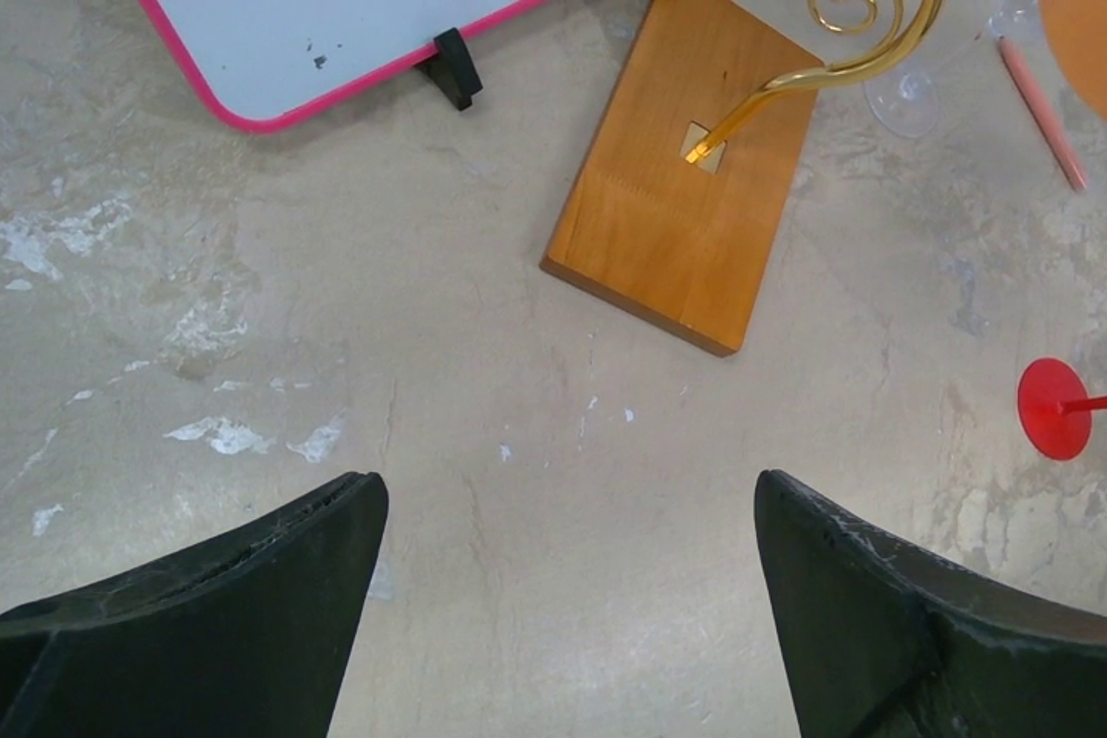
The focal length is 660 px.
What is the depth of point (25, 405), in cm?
27.0
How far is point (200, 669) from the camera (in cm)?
7.9
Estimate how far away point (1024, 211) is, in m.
0.503
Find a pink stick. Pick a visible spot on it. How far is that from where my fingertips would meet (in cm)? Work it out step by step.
Where the fingertips would meet: pixel (567, 487), depth ≈ 14.8 cm
Pink stick: pixel (1040, 108), depth ≈ 52.2 cm
Ahead = object depth − fingertip depth = 52.2 − 14.8 = 37.4 cm
Right of the fingertips ≈ 35.8 cm
Down from the fingertips ≈ -23.8 cm
Distance = √(ahead² + right² + down²) = √(37.4² + 35.8² + (-23.8)²) = 57.0 cm
